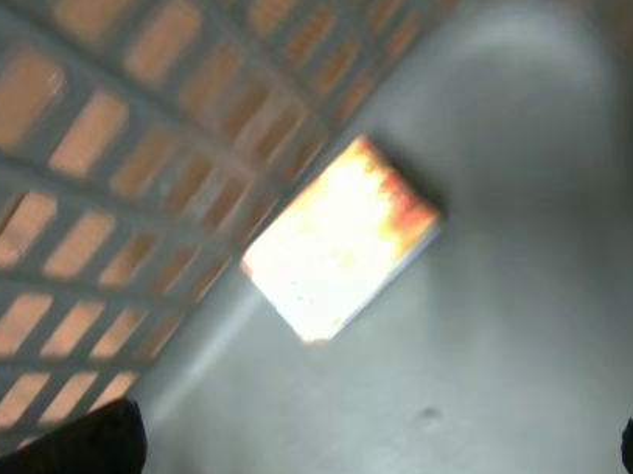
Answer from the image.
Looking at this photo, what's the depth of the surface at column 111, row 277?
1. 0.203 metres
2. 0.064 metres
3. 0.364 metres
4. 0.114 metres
1.
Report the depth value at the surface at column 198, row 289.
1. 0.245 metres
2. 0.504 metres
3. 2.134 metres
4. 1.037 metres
1.
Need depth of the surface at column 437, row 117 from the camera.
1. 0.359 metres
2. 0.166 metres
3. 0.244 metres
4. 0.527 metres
3.
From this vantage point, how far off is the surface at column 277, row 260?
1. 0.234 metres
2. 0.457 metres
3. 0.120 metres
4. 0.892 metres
1.
